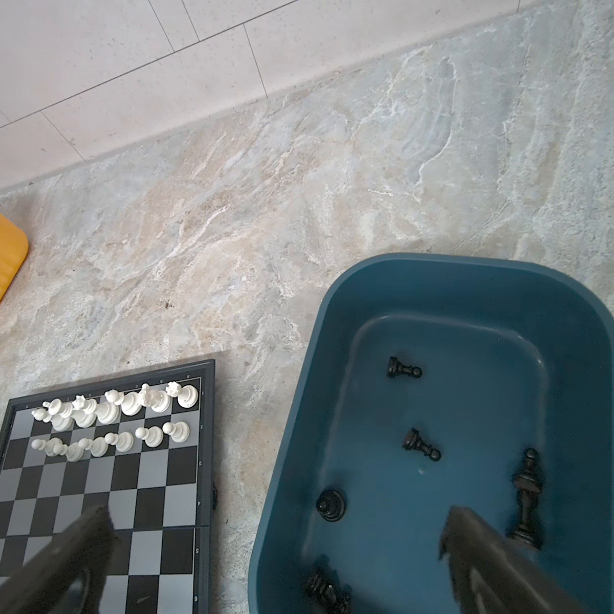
Should someone who says the pawn at (176, 429) appears right of the gripper in the wrist camera view be corrected?
Answer: yes
Tapping the pawn at (176, 429) on its right side as the camera sees it: will that move the pawn at (176, 429) away from the black chessman at (414, 442)?
Answer: yes
Measuring x from the photo's centre, increasing to the right, is the blue tray at (510, 335)'s horizontal error positive or negative?
Answer: positive
Is a left pan the correct fix for the blue tray at (510, 335) being off-centre?
Answer: no
